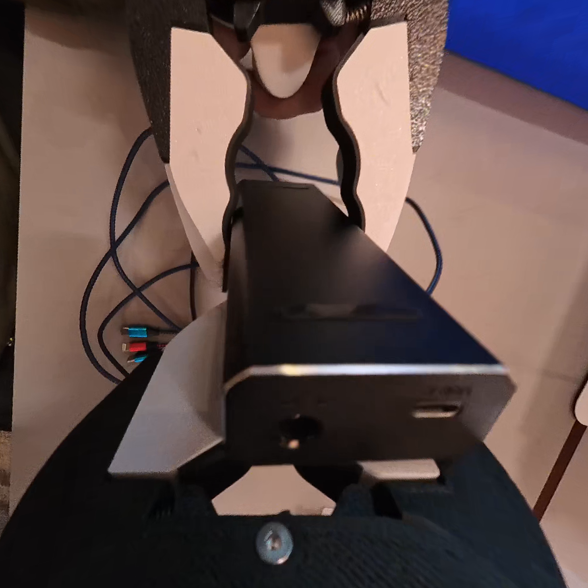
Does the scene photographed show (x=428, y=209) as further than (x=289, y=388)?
Yes

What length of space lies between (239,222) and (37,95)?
0.705 feet

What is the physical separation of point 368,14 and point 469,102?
0.215 m

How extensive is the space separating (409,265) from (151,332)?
0.256 m

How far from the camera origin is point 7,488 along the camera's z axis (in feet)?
0.179

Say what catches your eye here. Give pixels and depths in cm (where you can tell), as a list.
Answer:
- blue braided cable [113,246]
- blue bin [553,40]: 23.1 cm
- hub [347,308]: 6.6 cm

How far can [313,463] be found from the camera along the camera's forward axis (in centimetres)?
6.1

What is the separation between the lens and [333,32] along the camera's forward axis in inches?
4.69

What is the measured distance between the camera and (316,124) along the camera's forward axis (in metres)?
0.263

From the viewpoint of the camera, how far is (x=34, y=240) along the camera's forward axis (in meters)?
0.234

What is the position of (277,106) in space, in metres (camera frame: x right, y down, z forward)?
(-0.009, -0.091, 0.166)

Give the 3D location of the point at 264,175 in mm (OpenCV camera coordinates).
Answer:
(-24, -92, 262)

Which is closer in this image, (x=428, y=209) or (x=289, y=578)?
(x=289, y=578)

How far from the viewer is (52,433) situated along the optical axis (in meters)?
0.065

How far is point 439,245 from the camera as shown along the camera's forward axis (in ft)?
1.002

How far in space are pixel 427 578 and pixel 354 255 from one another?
0.236 feet

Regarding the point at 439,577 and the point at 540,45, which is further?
the point at 540,45

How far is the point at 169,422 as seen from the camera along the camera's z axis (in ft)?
0.229
